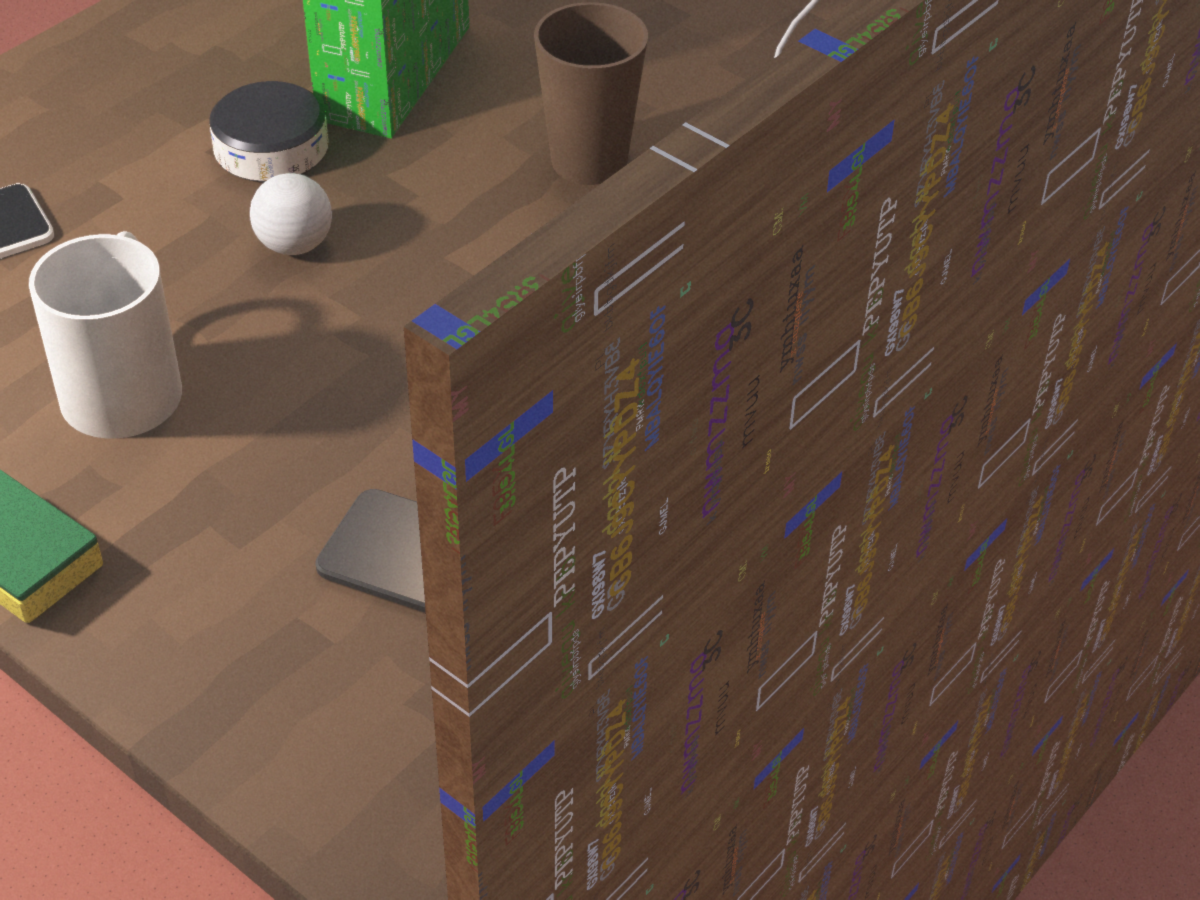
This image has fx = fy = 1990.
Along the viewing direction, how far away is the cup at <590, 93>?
1.40m
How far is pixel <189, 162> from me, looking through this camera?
1.48m
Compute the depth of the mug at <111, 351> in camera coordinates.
1.23m
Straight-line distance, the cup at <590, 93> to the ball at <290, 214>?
0.23m
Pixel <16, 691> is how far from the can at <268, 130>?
0.80m
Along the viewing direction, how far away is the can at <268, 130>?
1.45m
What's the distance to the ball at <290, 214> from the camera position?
1.37m
